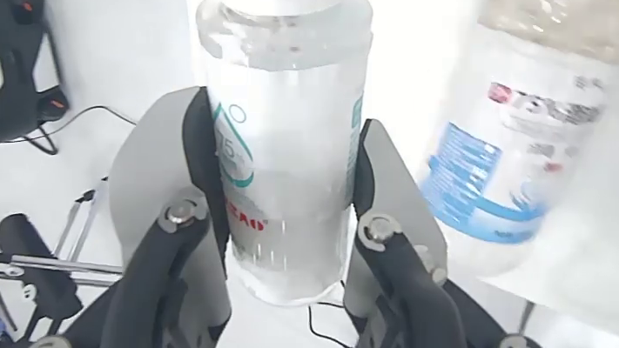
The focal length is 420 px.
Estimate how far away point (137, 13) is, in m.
1.354
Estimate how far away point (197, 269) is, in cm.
8.5
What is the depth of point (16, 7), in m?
1.601
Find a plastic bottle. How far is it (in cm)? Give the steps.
Pixel: (534, 87)
Opposite edges: (472, 31), (609, 97)
Apparent size = sqrt((609 - 472)^2 + (97 - 31)^2) = 152 px
Actual size ≈ 5.7 cm
Depth = focal length * actual size / apparent size = 420 * 5.7 / 152 = 15.8 cm
